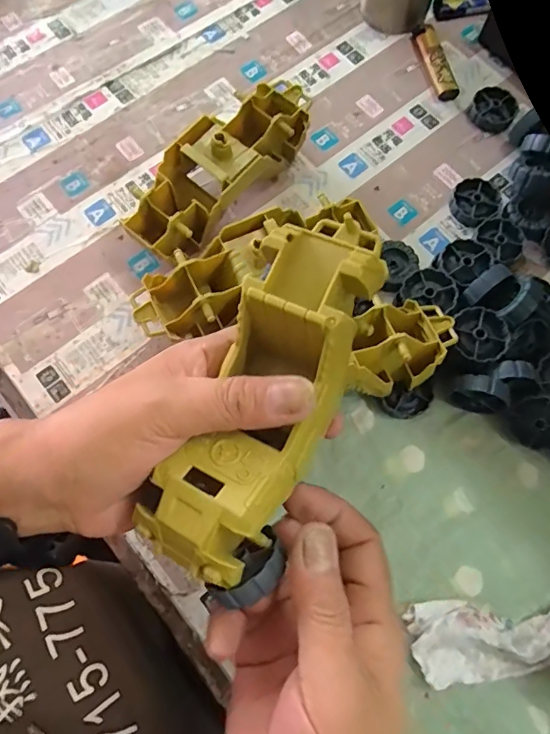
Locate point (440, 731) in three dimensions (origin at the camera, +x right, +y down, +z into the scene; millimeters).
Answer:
(97, 213, 286)

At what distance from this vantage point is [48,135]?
1.386 ft

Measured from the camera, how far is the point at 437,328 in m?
0.327

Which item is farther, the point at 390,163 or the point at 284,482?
the point at 390,163

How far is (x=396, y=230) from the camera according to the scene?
399 millimetres

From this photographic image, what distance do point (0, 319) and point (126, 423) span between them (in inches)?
9.00

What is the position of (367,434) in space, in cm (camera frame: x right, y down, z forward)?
(6.5, 4.7, 34.3)

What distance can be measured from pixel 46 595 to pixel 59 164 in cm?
34.1

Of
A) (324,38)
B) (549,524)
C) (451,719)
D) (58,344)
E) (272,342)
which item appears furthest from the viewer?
(324,38)

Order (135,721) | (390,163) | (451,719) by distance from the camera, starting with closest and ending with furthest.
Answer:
(135,721) < (451,719) < (390,163)

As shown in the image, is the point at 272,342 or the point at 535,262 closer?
the point at 272,342

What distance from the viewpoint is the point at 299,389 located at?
0.205m

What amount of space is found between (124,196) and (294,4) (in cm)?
26.4

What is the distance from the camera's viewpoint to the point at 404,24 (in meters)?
0.457

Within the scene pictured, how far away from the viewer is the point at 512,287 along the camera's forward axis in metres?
0.347

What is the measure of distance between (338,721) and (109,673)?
139mm

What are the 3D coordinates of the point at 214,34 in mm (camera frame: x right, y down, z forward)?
(-57, -311, 458)

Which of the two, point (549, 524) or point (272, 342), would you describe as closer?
point (272, 342)

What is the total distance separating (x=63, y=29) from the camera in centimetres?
46.3

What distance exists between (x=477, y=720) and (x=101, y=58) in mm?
588

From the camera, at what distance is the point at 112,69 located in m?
0.444

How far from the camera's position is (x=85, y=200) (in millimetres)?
399

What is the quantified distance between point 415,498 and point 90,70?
0.457 meters
